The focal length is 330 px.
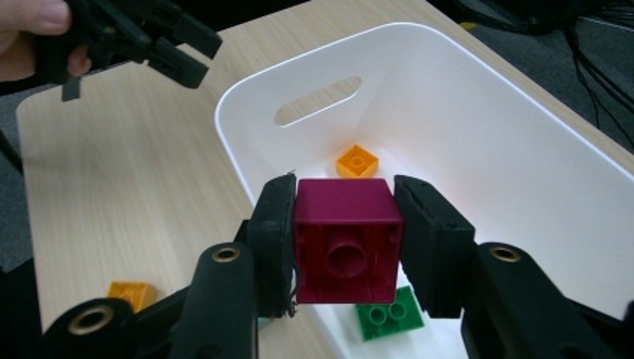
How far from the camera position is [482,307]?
6.7cm

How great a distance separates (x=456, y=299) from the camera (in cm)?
7.6

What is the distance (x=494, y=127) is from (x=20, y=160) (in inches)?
18.94

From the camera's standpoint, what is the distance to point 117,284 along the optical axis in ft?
0.894

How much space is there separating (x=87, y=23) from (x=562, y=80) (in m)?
1.617

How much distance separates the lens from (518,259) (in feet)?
0.220

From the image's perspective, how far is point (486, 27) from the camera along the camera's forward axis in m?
1.477

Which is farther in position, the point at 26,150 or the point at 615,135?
the point at 615,135

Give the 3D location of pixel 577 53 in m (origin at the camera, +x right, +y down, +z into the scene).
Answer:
(1.099, -0.532, 1.347)

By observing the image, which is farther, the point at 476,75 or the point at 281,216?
the point at 476,75

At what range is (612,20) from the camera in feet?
4.745

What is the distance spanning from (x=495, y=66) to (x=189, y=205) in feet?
1.406

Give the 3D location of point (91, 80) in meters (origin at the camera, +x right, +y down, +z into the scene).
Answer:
(-0.300, -0.135, 0.432)

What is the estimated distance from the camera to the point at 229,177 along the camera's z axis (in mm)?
350

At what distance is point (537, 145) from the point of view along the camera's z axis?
21.2 centimetres

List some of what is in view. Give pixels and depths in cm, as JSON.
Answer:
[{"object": "orange brick", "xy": [356, 162], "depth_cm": 33.4}, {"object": "green brick", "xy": [388, 314], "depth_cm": 25.3}, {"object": "dark red brick", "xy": [344, 238], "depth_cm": 8.9}]

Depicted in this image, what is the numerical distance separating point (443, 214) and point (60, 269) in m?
0.357

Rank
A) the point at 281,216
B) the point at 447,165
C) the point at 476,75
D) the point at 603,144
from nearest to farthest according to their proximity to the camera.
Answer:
1. the point at 281,216
2. the point at 476,75
3. the point at 447,165
4. the point at 603,144
